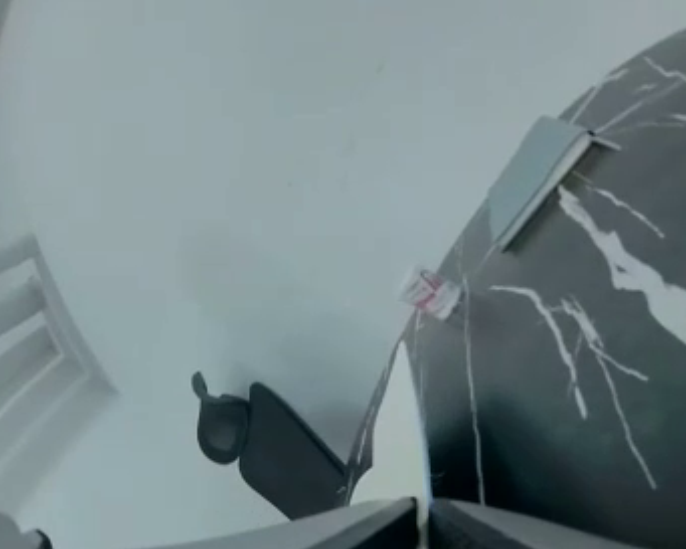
Where along the depth axis is point [161, 477], counting from the camera? A rough figure will do.
~899 millimetres

Depth estimate for point [391, 147], please. A rough figure will do.
~611 millimetres

Work out how far point [554, 159] is from the camera's viewpoint. A rough figure will do.
~260 millimetres

Please tell me the depth of point [648, 521] as seen from the camera. A rough figure will do.
~44 millimetres

Assess if point [284, 389] is at a larger distance from the camera than point [322, 507].
yes

quick q: point [580, 224] under 300 millimetres from the cam?
yes

If I drew a straight line from point [391, 147] to point [322, 507], how long would it be? A rough figure will do.
~863 millimetres

